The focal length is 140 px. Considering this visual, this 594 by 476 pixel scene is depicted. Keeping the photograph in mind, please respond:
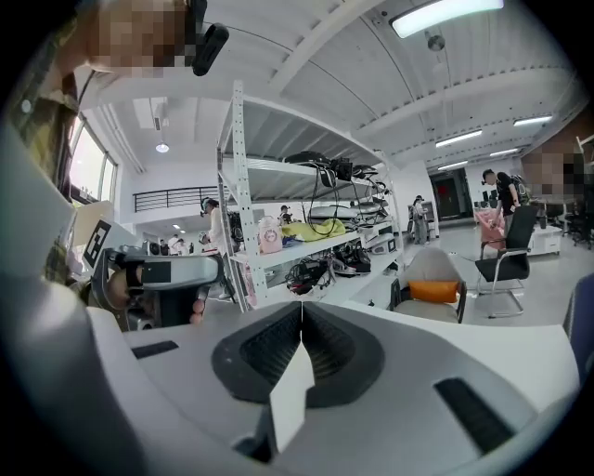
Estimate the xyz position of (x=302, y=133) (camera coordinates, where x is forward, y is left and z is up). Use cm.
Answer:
(96.7, 0.3, 77.3)

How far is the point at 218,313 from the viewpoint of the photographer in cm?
145.4

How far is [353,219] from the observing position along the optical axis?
1.101 meters

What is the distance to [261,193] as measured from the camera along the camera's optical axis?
1.050 meters

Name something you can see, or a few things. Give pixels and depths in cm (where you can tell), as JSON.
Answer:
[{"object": "shelf", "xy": [243, 186], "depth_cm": 51.9}, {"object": "orange cushion", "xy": [434, 291]}, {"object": "table", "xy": [529, 358]}, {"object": "chair", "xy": [429, 270], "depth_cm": 82.9}]

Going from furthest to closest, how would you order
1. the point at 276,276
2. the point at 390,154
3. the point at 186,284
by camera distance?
the point at 390,154 > the point at 276,276 > the point at 186,284

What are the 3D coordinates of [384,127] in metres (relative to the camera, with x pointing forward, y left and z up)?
(2.023, -1.531, 1.938)

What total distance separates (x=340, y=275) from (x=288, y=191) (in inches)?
33.02

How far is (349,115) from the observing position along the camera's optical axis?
1.935 m

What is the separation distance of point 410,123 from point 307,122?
9.417 ft

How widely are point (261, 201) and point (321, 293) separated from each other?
2.909ft

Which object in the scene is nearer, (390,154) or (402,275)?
(402,275)

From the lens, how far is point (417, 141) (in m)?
2.664

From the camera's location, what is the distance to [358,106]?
1.708 meters

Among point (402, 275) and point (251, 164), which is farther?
point (402, 275)

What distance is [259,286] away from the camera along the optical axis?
0.520 m

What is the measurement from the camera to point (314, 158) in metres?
0.881

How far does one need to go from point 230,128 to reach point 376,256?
1884mm
